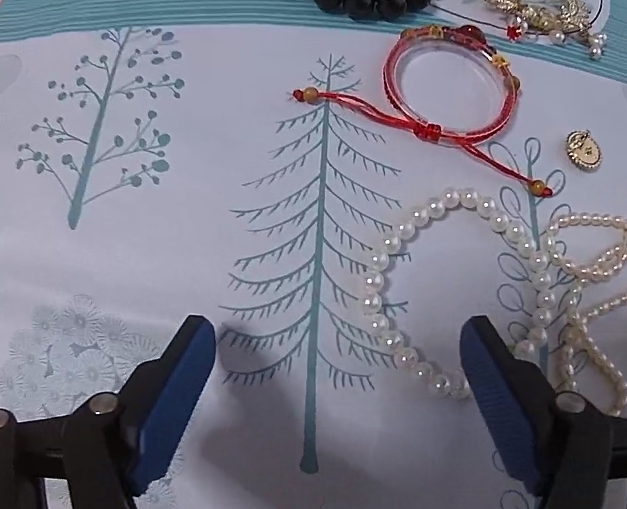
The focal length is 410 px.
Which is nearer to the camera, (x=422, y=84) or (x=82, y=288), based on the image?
(x=82, y=288)

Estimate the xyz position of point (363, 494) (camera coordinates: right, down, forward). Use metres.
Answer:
(0.016, 0.084, 0.124)

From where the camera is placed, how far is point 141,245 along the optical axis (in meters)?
0.145

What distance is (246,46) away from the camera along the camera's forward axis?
0.550ft

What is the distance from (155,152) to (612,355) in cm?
20.6

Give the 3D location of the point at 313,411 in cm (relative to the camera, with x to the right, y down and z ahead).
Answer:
(-0.1, 5.3, 13.2)

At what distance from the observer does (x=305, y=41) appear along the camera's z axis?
168mm

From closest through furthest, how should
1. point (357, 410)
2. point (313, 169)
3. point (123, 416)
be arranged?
point (123, 416), point (357, 410), point (313, 169)

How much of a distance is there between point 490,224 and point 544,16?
0.424ft

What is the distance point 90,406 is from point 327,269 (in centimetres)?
9.1

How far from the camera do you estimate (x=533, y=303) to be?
138mm

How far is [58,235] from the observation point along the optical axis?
14.6cm

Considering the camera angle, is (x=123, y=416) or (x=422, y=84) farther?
(x=422, y=84)

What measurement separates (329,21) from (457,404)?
6.85 inches

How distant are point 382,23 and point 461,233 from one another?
10.8 centimetres

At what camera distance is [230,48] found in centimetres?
16.7

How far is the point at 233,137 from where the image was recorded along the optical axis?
156mm

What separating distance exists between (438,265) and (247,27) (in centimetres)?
13.8

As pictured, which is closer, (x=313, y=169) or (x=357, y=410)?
(x=357, y=410)

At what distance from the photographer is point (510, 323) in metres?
0.137

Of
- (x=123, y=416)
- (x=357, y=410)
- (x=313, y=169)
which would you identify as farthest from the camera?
(x=313, y=169)

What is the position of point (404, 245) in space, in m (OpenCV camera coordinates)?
(0.033, -0.003, 0.145)

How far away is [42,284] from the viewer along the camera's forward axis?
14.1 cm
